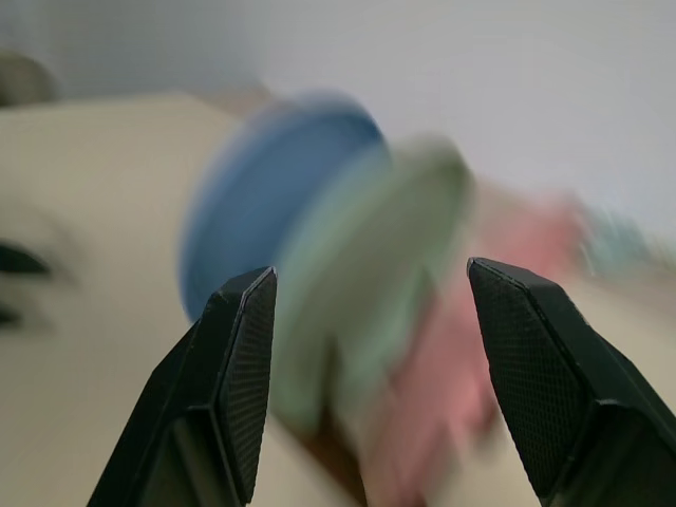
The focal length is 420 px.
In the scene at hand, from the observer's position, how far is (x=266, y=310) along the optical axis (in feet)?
0.296

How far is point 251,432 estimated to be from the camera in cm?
7.4

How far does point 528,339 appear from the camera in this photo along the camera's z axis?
73 millimetres

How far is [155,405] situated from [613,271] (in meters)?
0.538

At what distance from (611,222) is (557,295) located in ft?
1.923

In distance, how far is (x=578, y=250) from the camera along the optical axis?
1.632 feet

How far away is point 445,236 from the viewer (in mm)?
244

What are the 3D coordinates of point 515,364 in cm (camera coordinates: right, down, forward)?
(3.5, 2.1, 7.8)

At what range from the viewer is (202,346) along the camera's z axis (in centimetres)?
6.7

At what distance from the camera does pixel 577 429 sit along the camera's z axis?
0.060 metres

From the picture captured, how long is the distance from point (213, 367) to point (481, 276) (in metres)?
0.063

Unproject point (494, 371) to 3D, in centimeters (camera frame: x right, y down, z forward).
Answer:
(3.5, 2.5, 8.9)

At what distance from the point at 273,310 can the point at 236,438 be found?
36mm

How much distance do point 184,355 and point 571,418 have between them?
0.197ft

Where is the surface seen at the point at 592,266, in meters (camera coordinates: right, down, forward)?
(0.298, 0.016, 0.474)

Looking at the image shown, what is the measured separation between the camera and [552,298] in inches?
2.90

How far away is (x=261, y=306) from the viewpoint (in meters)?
0.085

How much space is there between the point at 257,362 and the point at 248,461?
1.7 centimetres
